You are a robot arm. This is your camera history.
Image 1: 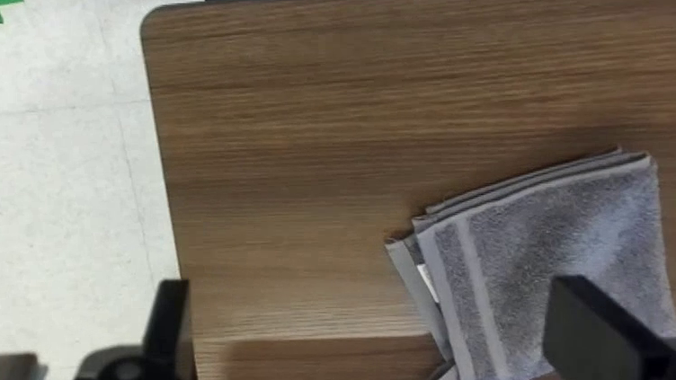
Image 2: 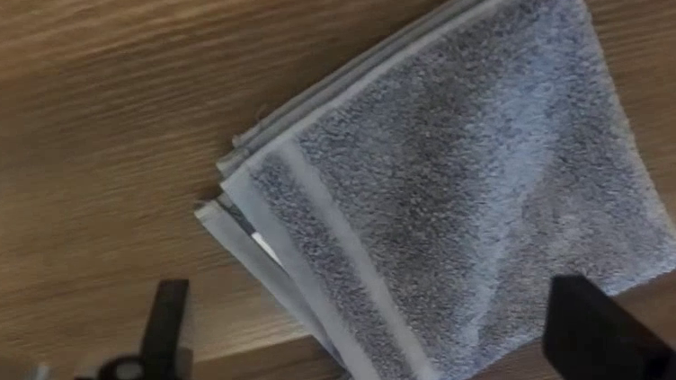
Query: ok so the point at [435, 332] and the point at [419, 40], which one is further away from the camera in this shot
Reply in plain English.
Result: The point at [435, 332] is the more distant one.
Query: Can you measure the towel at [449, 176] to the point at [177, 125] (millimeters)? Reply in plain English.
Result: 136 mm or so.
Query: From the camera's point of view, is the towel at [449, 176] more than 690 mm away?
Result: No
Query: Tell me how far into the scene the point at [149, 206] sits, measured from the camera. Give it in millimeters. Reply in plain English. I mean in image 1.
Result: I'd estimate 1324 mm.
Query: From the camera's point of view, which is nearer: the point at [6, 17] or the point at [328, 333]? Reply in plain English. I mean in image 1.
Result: The point at [328, 333].
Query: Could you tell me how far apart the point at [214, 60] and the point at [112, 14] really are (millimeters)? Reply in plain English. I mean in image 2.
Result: That's roughly 50 mm.
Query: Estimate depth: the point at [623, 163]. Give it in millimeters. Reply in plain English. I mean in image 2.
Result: About 334 mm from the camera.
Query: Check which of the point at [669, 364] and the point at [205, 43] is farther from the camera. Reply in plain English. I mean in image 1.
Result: Probably the point at [205, 43].
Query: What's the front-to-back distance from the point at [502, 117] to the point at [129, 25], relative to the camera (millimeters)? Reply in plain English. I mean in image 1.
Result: Just about 681 mm.
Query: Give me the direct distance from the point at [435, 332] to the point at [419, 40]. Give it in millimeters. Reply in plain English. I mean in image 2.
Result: It comes to 154 mm.
